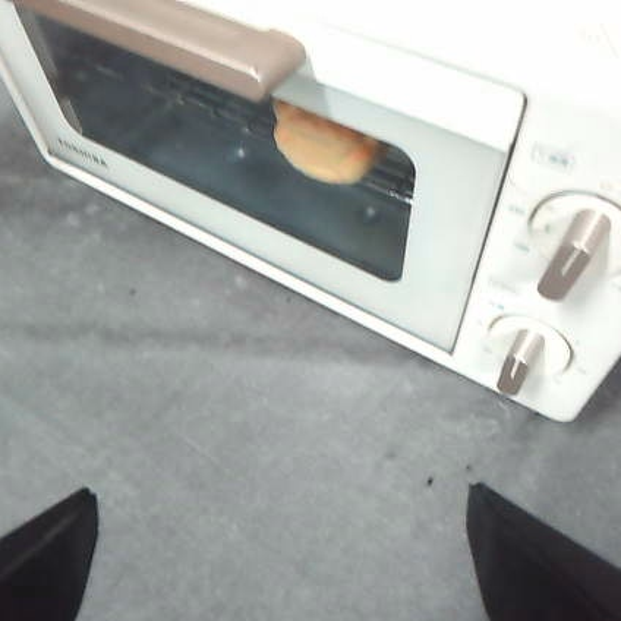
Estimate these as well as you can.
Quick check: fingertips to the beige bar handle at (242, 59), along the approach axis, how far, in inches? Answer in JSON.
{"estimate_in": 5.7}
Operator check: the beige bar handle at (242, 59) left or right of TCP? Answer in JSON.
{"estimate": "left"}
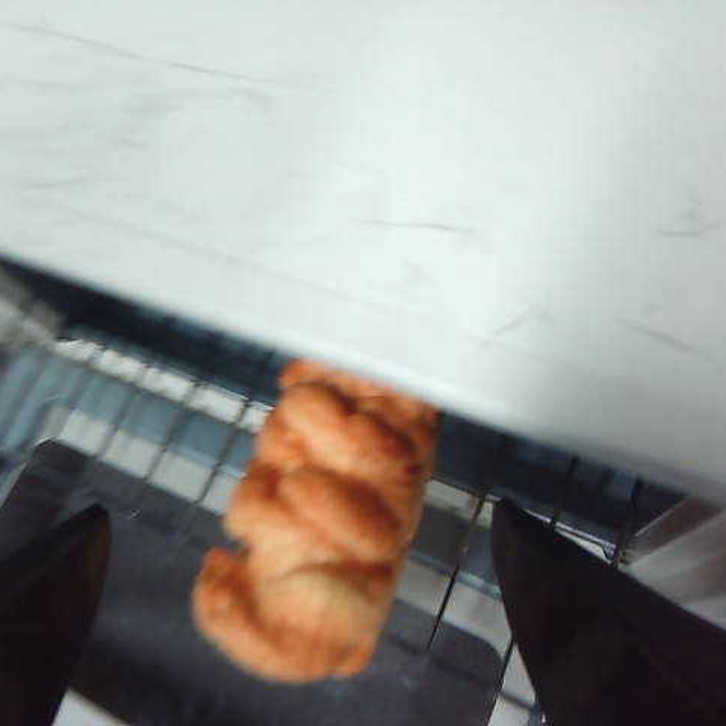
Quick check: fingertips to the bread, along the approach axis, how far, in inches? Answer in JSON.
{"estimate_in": 2.2}
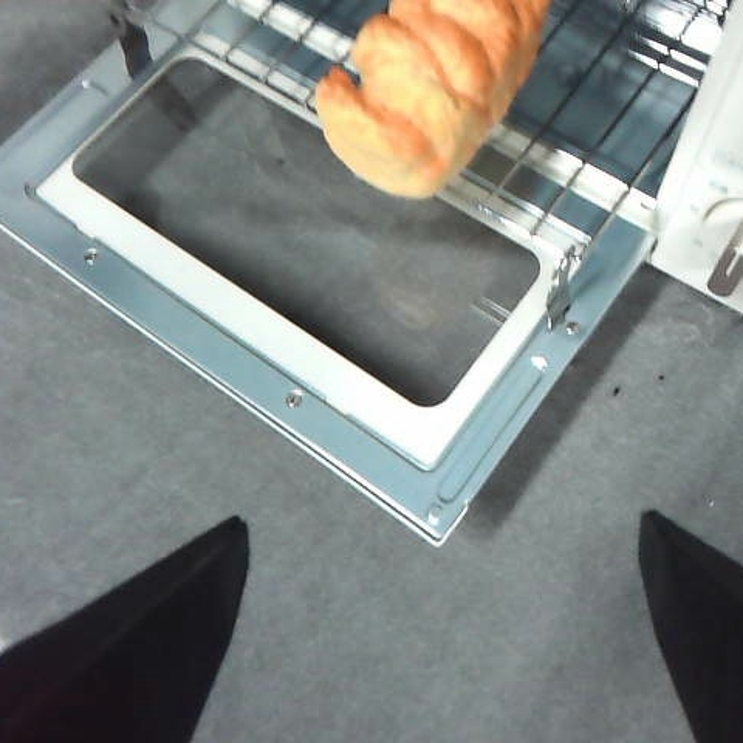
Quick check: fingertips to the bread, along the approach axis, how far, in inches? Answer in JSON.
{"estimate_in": 6.4}
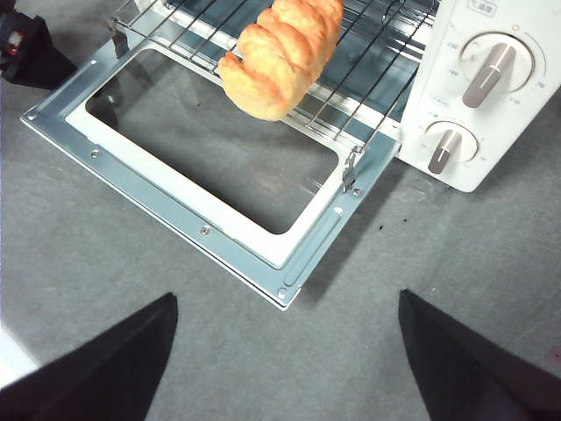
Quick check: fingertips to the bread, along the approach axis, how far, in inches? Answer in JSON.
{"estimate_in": 7.1}
